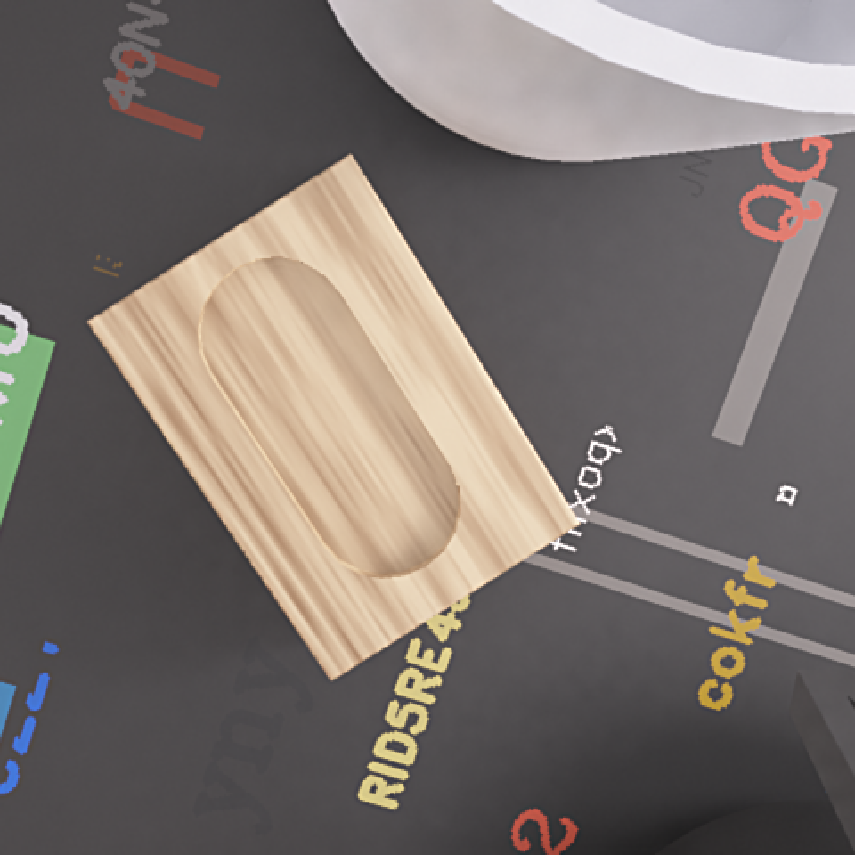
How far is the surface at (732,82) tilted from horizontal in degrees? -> 0 deg.
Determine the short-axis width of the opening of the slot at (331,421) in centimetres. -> 3.1 cm.
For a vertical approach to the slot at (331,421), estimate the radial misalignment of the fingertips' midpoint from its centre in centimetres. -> 1.5 cm.
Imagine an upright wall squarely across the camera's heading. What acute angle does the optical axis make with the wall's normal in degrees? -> 82 deg.
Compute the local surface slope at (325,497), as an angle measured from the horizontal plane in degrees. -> 0 deg.
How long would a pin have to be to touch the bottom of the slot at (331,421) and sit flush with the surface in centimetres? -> 0.4 cm.
